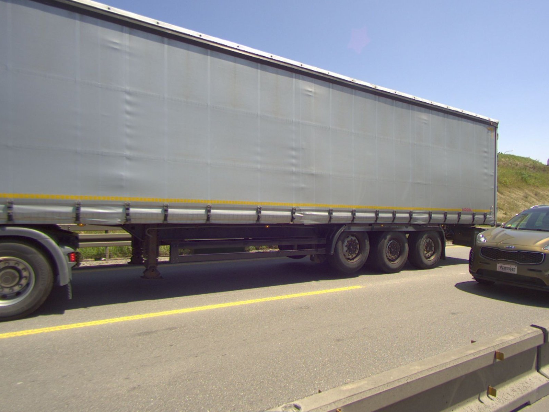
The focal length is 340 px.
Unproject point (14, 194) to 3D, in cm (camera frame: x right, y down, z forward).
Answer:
(-319, -13, 419)

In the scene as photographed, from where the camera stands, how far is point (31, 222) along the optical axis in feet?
14.3

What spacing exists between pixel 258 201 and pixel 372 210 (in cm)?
277

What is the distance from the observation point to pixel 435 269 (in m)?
7.91

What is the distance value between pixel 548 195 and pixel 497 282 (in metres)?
39.5

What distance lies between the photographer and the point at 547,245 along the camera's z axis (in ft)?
18.7

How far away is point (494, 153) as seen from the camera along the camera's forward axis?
9.82 meters

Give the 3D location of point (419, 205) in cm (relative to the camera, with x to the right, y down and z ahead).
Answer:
(353, -1, 817)

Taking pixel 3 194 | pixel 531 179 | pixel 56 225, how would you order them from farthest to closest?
pixel 531 179, pixel 56 225, pixel 3 194

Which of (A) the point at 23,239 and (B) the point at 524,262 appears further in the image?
(B) the point at 524,262

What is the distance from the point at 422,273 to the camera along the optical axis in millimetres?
7461

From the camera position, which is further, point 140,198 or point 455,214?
point 455,214

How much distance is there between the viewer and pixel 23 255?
13.9ft

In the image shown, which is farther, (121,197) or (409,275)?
(409,275)

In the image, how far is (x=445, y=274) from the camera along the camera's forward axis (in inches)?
289

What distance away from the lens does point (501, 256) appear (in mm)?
6641

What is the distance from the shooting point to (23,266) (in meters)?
4.30

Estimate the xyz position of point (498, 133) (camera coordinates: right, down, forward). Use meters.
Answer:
(6.47, -2.01, 9.68)

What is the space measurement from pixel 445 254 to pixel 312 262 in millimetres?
3587

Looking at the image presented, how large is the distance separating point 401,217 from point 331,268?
1.97m

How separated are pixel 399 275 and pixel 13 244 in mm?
6687

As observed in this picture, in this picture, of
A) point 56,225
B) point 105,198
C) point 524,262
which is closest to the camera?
point 56,225

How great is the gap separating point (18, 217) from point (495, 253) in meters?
8.15
